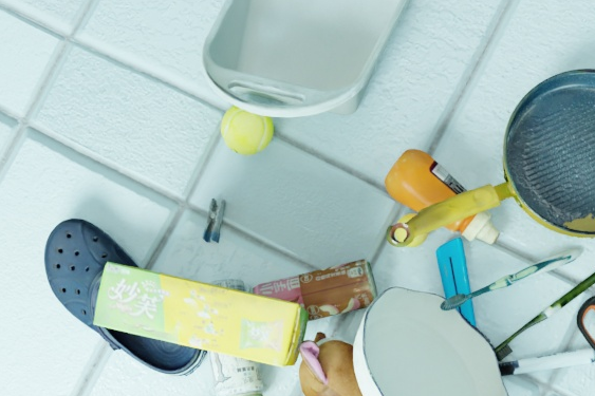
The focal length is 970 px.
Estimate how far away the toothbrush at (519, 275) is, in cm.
111.2
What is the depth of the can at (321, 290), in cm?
115.6
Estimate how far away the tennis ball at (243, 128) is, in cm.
119.6
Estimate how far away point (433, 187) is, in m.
1.115
